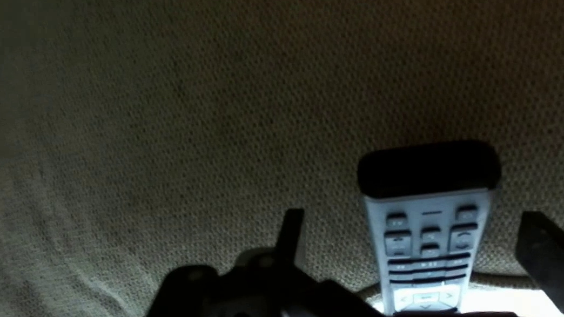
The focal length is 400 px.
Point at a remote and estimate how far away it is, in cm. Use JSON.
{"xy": [427, 183], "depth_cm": 14.1}
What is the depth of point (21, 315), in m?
0.282
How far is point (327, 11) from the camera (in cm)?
19.3
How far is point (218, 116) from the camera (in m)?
0.206
